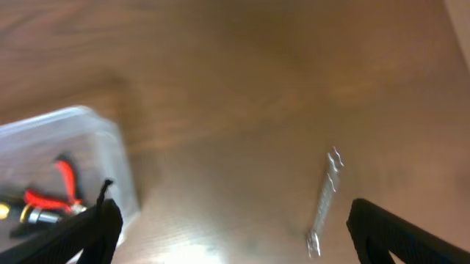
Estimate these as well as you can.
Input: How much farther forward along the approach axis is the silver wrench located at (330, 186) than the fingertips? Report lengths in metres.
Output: Around 0.261 metres
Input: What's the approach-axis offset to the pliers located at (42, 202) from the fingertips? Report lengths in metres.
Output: Around 0.220 metres
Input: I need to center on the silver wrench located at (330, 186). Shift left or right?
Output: Right
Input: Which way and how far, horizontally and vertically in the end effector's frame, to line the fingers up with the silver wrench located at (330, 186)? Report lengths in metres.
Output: 0.166 metres to the right, 0.185 metres down
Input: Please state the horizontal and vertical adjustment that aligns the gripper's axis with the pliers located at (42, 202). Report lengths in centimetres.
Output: 30.4 centimetres to the left, 18.8 centimetres down
